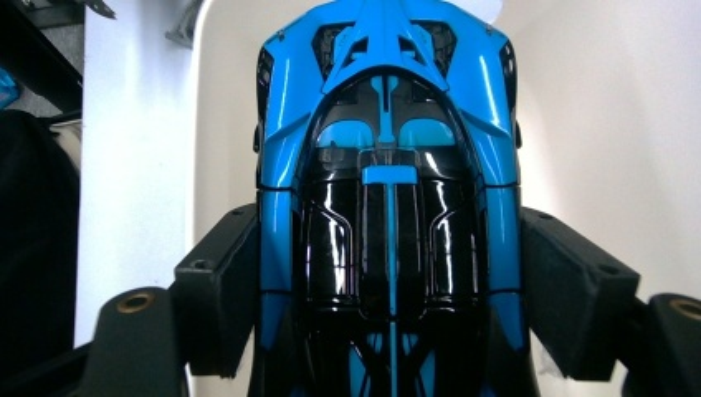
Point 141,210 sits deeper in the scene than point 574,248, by 8 inches.
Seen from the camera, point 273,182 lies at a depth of 3 inches.
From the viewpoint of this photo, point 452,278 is 3 inches away.
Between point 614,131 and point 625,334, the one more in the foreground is point 625,334.
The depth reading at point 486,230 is 3 inches.
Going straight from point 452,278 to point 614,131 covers 10 inches.
